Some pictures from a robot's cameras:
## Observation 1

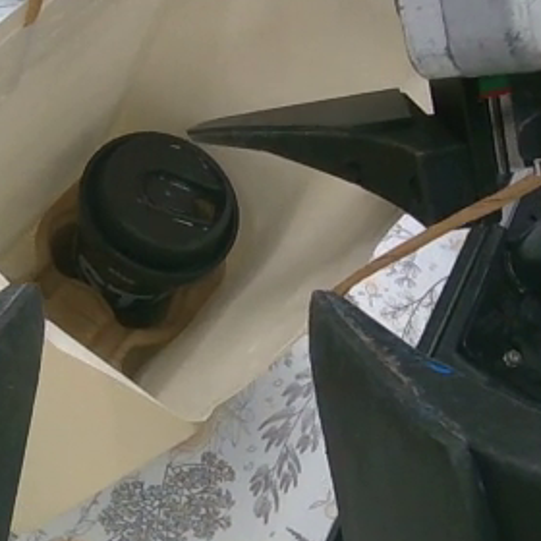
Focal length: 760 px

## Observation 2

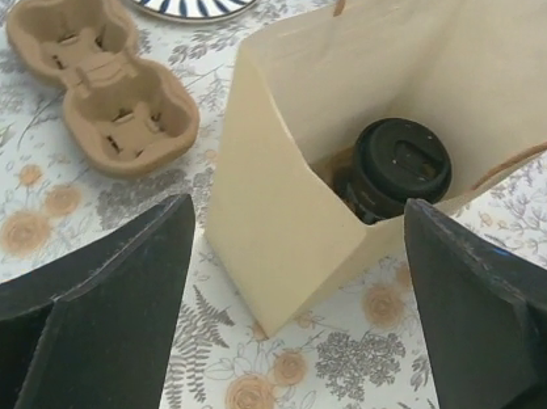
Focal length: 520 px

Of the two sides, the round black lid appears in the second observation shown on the right.
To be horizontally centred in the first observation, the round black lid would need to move right.
